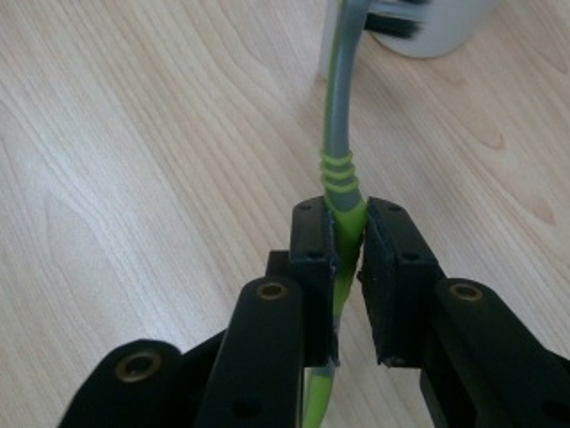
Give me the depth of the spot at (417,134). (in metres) 0.211
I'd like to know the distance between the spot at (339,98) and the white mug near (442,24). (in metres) 0.144
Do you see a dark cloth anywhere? no
